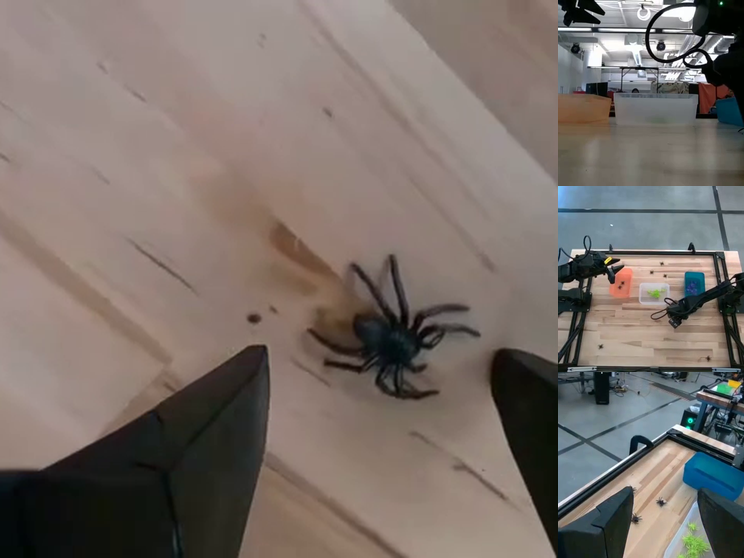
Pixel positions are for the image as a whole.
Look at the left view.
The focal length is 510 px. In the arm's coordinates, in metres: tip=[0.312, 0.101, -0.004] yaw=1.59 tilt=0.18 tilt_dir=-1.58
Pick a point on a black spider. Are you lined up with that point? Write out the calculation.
Black spider: at (389, 337)
Where the gripper would land: (393, 355)
Error right in the picture ~ -0.002 m
Error up in the picture ~ 0.005 m
Picture right, in the arm's axes = (cos(yaw), sin(yaw)) = (cos(1.59), sin(1.59)) = (-0.019, 1.000)
Picture up, in the arm's axes = (-sin(yaw), cos(yaw)) = (-1.000, -0.019)
Move = error right * picture right + error up * picture up = -0.002 * (-0.019, 1.000) + 0.005 * (-1.000, -0.019) = (-0.005, -0.002) m
Goal = tip + move = (0.312, 0.101) + (-0.005, -0.002) = (0.307, 0.099) m
Distance to move = sqrt((-0.005)**2 + (-0.002)**2) = 0.005 m
Lined up (within 0.02 m)? 0.005 < 0.02, so yes
